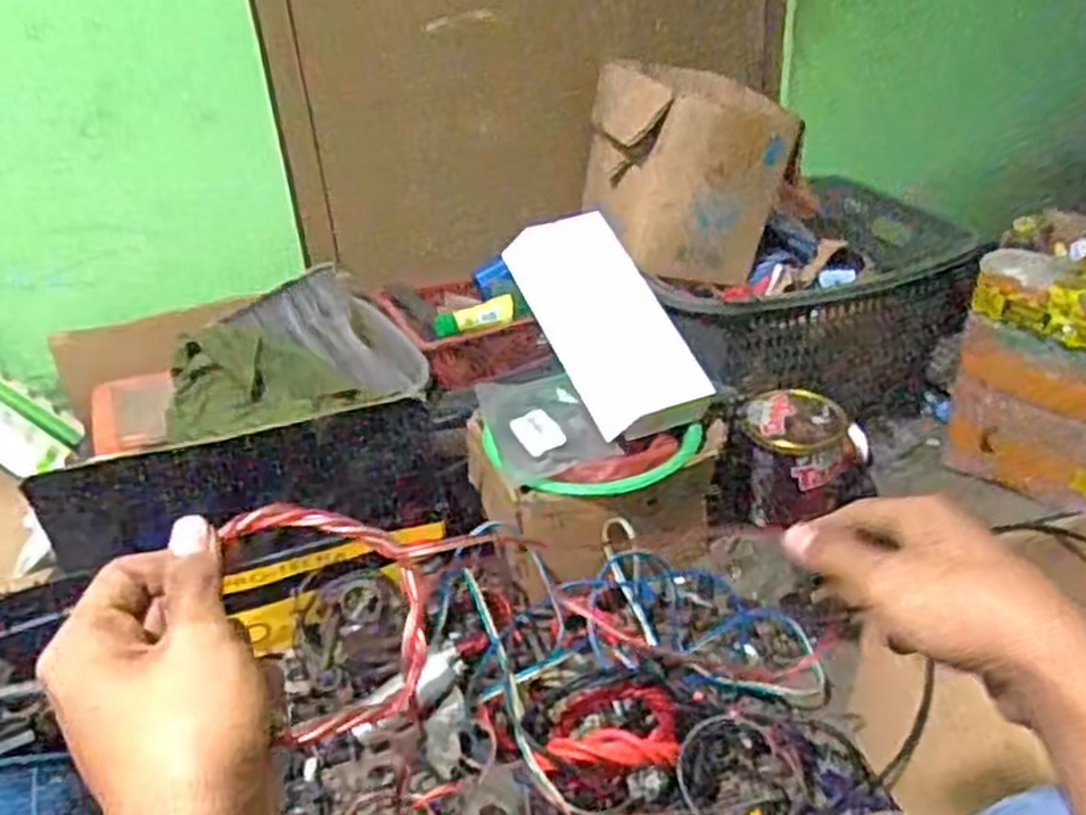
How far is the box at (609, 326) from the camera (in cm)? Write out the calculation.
Opposite edges: (550, 221), (669, 428)
Physical span ≈ 31.2 cm
Apparent span = sqrt((669 - 550)^2 + (428 - 221)^2) = 239 px
Focal length ≈ 900 px
Depth = focal length * physical span / apparent span = 900 * 31.2 / 239 = 117.5 cm
